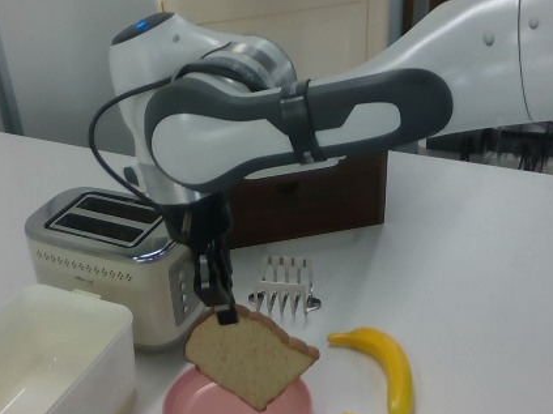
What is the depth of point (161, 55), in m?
0.745
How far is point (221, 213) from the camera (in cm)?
84.1
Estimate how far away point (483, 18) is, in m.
0.591
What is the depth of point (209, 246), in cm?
85.6
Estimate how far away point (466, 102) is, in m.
0.601
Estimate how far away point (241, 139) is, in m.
0.647
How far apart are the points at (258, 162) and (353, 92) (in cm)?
10.0
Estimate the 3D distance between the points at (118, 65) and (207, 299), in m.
0.271
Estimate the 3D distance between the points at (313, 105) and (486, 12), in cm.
14.4
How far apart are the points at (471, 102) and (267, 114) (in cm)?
15.4
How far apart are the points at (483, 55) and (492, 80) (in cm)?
2.0
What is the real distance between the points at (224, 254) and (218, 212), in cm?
5.7
